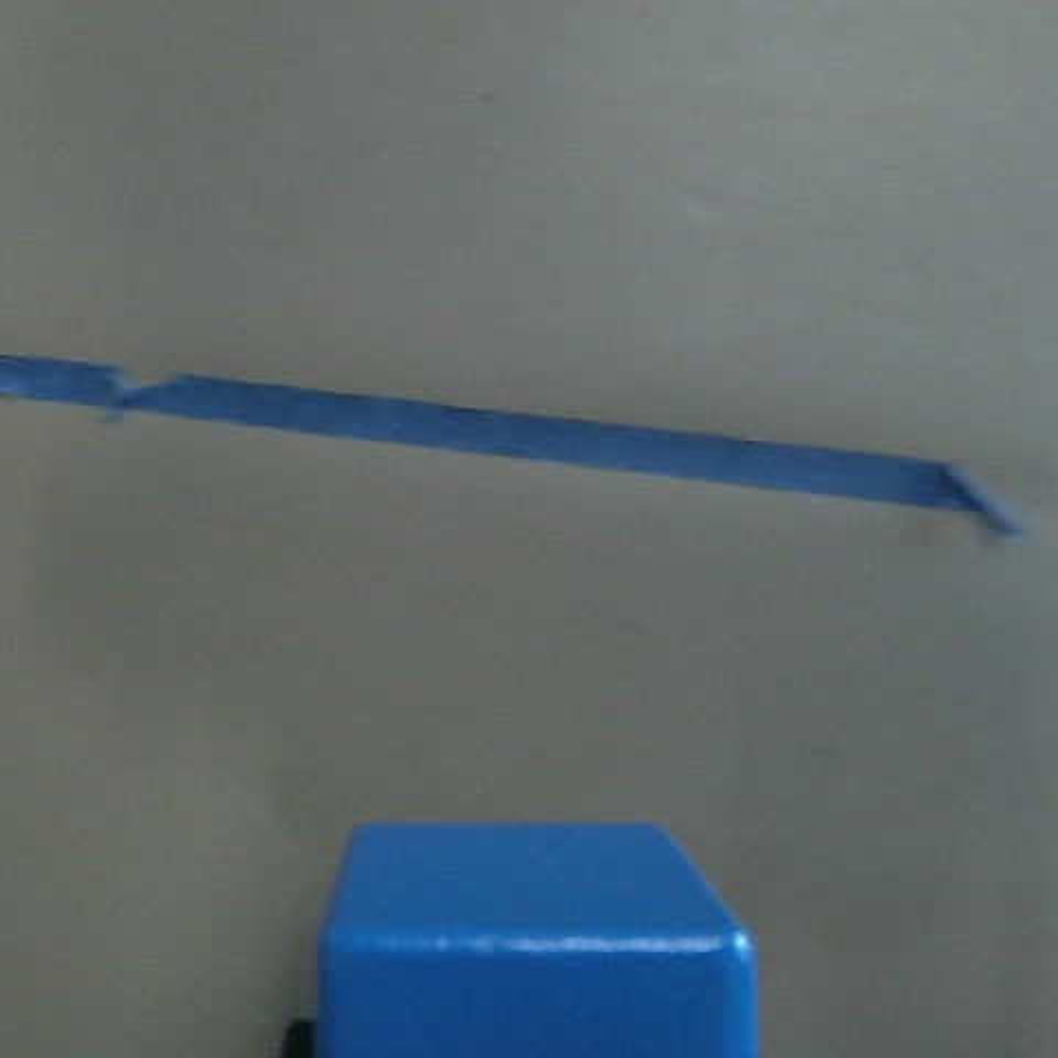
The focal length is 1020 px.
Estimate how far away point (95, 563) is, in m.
0.232
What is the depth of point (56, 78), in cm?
24.1
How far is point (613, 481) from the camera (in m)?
0.222
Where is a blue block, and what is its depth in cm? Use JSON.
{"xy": [474, 937], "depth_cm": 12.9}
